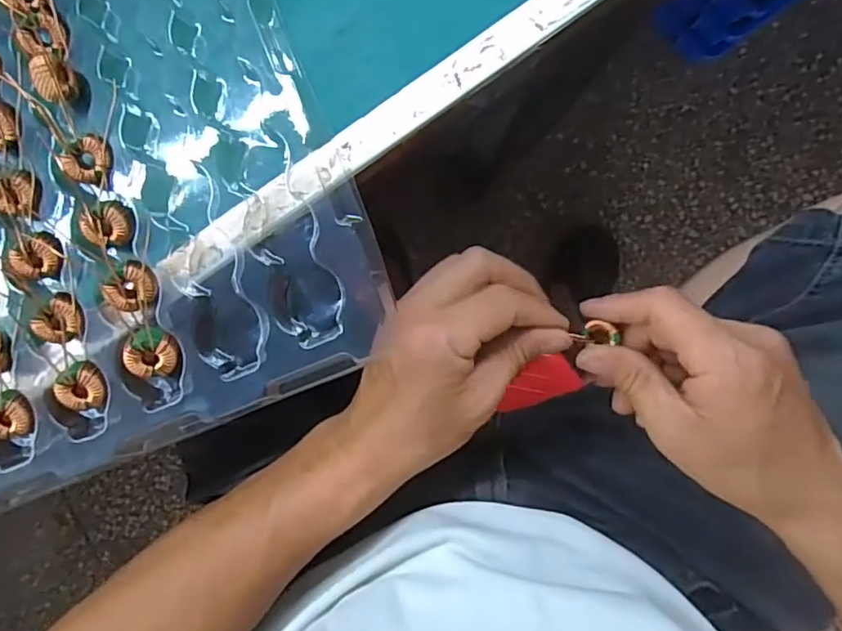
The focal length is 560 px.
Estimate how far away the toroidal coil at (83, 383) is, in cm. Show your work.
Opposite edges: (51, 387), (107, 387)
Actual size ≈ 2.5 cm
Size in the image = 107 − 51 = 56 px
Depth = focal length × actual size / size in the image = 560 × 2.5 / 56 = 25.0 cm
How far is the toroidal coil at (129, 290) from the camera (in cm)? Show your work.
Opposite edges: (100, 287), (159, 287)
Actual size ≈ 2.6 cm
Size in the image = 159 − 100 = 59 px
Depth = focal length × actual size / size in the image = 560 × 2.6 / 59 = 24.7 cm
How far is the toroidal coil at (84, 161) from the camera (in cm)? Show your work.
Opposite edges: (55, 160), (113, 160)
Actual size ≈ 2.7 cm
Size in the image = 113 − 55 = 58 px
Depth = focal length × actual size / size in the image = 560 × 2.7 / 58 = 26.1 cm
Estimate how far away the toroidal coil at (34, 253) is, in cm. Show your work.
Opposite edges: (4, 256), (64, 256)
Actual size ≈ 2.7 cm
Size in the image = 64 − 4 = 60 px
Depth = focal length × actual size / size in the image = 560 × 2.7 / 60 = 25.2 cm
